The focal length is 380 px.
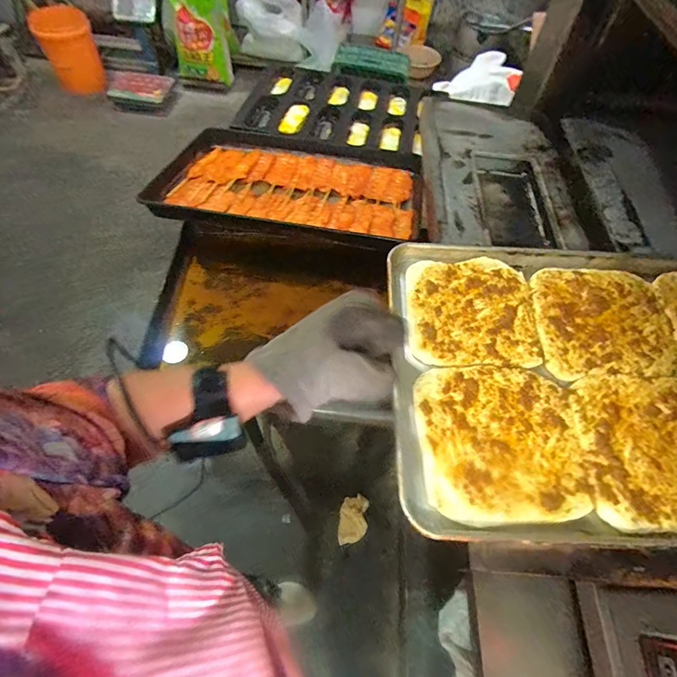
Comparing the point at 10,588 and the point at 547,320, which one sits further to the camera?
the point at 547,320

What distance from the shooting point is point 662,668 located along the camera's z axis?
434 millimetres

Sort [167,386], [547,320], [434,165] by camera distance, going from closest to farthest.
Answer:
[167,386] → [547,320] → [434,165]

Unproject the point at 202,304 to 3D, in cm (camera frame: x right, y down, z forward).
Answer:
(-28.1, -6.9, 78.9)

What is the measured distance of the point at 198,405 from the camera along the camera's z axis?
390mm

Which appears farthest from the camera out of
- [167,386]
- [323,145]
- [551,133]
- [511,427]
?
[323,145]

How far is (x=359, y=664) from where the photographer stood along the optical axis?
3.510 feet

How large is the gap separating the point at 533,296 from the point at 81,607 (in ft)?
1.958

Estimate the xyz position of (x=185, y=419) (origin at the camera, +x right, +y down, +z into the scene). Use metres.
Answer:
(-0.154, 0.082, 0.385)

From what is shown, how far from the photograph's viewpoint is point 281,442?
4.406 ft

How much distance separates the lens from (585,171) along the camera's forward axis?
77.4 cm

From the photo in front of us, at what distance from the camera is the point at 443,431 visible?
45.3cm

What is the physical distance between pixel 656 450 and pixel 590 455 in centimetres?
8.2

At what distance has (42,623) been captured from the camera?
164 mm

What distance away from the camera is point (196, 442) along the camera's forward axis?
1.199ft

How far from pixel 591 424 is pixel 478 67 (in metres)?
1.471

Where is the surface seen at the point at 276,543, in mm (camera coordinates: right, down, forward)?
(-202, 673, 1254)

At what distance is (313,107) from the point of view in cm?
121.4

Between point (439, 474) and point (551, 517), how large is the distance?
0.123 meters

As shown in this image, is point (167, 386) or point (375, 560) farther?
point (375, 560)

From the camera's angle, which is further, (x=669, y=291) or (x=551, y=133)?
(x=551, y=133)

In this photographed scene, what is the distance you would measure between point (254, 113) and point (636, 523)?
128.5cm

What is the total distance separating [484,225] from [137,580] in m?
0.682
